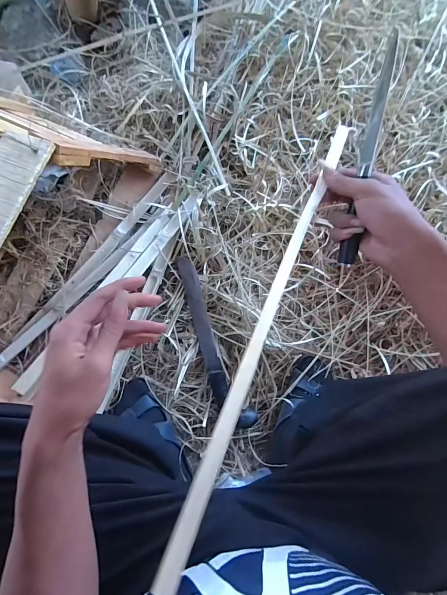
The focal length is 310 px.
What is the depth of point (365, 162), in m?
0.32
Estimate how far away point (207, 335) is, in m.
0.65
